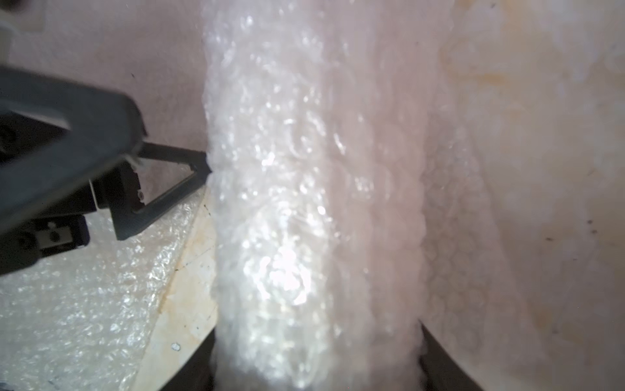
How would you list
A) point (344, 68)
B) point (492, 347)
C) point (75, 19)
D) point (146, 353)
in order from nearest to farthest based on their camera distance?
1. point (344, 68)
2. point (492, 347)
3. point (146, 353)
4. point (75, 19)

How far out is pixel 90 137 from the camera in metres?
0.064

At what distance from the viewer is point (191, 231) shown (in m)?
0.171

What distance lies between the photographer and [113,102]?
2.61 inches

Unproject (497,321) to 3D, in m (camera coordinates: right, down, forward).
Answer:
(0.108, 0.070, 0.128)

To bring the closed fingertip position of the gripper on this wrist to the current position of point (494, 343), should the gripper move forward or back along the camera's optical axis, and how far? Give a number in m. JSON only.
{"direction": "forward", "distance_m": 0.032}

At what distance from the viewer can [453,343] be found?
0.426 feet

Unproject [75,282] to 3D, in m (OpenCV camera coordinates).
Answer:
(-0.198, 0.070, 0.182)

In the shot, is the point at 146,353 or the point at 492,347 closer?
the point at 492,347

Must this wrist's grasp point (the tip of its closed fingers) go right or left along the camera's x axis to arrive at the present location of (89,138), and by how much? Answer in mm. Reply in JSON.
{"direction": "left", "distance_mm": 66}

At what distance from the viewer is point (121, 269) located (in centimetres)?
17.7

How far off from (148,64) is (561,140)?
1.051 ft

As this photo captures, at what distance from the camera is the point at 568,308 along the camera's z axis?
0.123 meters

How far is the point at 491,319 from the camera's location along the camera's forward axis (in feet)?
0.421

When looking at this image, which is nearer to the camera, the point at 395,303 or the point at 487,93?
the point at 395,303

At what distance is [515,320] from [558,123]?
114 millimetres

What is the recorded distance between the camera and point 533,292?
0.414 feet

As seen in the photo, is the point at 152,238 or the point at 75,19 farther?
the point at 75,19

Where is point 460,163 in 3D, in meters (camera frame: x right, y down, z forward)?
(0.095, -0.018, 0.142)

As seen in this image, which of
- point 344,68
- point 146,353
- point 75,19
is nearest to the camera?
point 344,68

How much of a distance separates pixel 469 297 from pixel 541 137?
4.03 inches

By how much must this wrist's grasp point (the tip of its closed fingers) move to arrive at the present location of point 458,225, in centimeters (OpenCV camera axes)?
(9.1, -3.1, 4.2)

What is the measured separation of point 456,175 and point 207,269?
7.29 inches

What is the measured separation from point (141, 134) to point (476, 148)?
0.576ft

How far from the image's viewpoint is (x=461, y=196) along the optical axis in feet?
0.456

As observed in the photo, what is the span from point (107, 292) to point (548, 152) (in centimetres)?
32.8

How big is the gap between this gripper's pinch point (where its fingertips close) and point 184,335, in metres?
0.126
